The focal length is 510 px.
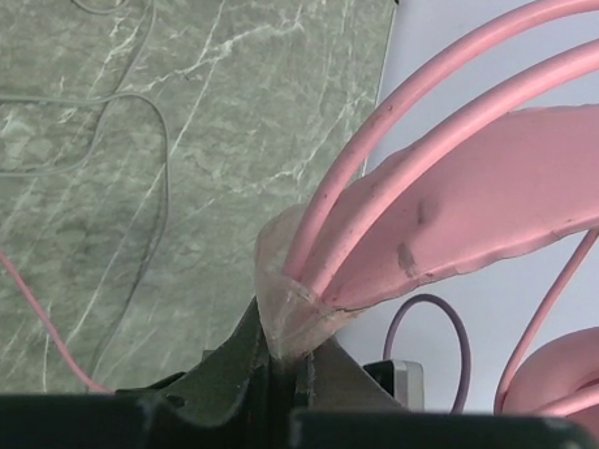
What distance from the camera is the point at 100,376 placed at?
50.1 cm

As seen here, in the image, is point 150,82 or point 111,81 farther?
point 150,82

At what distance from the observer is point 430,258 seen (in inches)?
3.76

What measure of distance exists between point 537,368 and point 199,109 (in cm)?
44.3

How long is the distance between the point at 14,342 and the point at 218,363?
1.330 feet

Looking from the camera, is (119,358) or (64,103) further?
(119,358)

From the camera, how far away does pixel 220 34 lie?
56.2 centimetres

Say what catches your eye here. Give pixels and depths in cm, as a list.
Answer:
- headband (526,181): 10.0 cm

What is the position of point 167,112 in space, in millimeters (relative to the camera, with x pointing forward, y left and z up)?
(520, 132, 112)

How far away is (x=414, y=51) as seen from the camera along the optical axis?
930mm

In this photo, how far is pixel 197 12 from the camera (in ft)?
1.738

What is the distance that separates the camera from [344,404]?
0.074m

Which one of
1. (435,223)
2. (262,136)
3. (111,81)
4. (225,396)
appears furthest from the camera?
(262,136)

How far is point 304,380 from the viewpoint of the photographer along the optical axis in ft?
0.279

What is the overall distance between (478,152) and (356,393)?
56mm

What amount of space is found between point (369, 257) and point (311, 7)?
0.660 meters

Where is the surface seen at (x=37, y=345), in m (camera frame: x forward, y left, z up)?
(0.441, 0.227, -0.105)

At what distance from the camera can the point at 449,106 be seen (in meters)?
0.877
